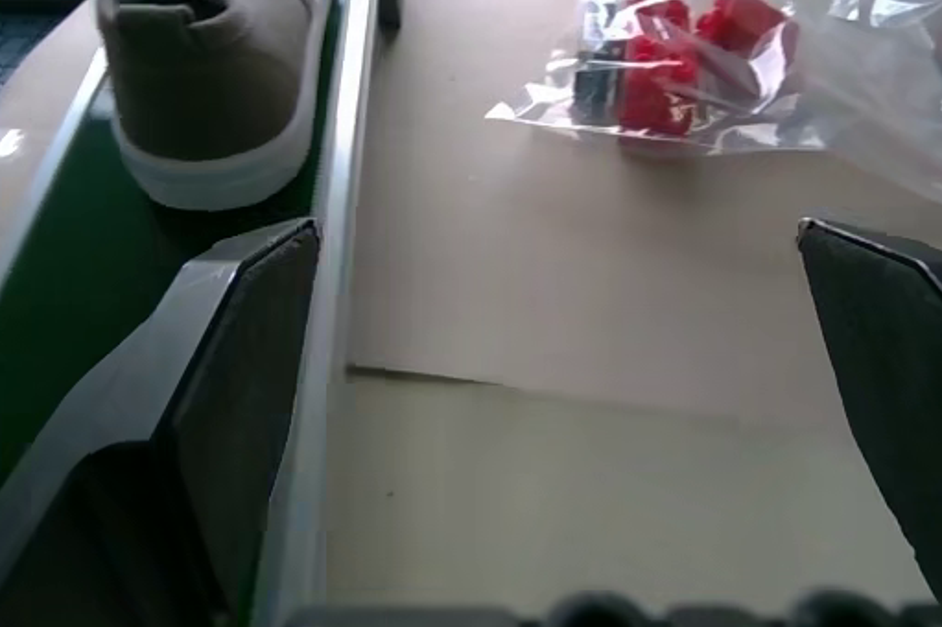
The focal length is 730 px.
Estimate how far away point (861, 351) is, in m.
0.087
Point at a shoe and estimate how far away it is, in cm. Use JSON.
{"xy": [211, 23], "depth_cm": 18.2}
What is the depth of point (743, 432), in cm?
22.8
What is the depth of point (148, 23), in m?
0.176
